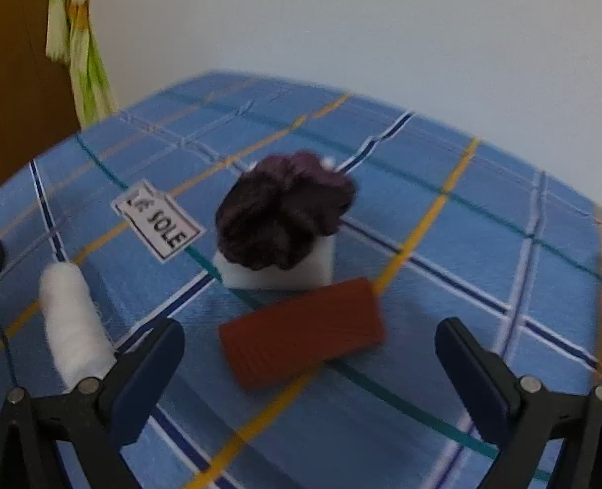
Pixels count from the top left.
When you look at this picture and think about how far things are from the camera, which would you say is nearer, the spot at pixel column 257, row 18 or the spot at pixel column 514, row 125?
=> spot at pixel column 514, row 125
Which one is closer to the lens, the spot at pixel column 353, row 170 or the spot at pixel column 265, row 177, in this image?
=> spot at pixel column 265, row 177
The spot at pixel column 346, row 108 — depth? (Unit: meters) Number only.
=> 0.308
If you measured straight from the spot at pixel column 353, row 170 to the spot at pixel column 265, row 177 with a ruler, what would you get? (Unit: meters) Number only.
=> 0.118
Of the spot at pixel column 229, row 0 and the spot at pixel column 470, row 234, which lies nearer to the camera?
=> spot at pixel column 470, row 234
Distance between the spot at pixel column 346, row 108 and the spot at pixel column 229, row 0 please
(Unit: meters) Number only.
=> 0.286
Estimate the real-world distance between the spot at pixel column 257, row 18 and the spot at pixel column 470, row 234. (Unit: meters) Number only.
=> 0.402
